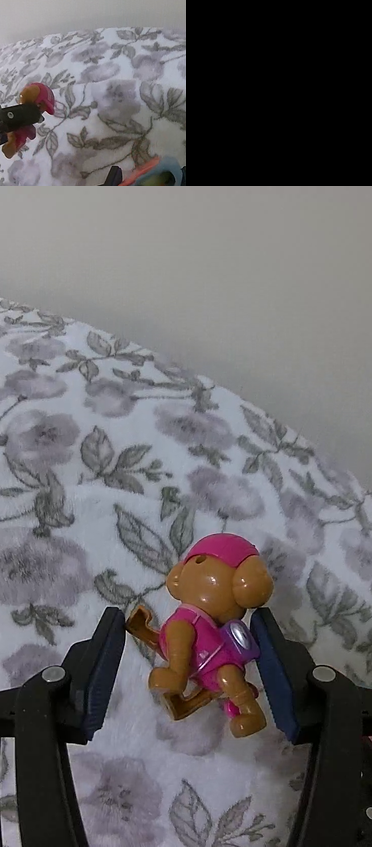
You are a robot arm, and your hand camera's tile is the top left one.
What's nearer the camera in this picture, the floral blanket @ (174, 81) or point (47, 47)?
Closer: the floral blanket @ (174, 81)
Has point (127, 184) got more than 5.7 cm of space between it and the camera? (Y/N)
Y.
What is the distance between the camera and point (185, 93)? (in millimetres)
Depth: 175 mm.
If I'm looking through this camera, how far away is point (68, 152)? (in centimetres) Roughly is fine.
20 cm.
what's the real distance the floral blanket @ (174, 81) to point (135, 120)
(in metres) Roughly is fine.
It's about 0.07 m.
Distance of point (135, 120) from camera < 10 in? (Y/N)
Y.
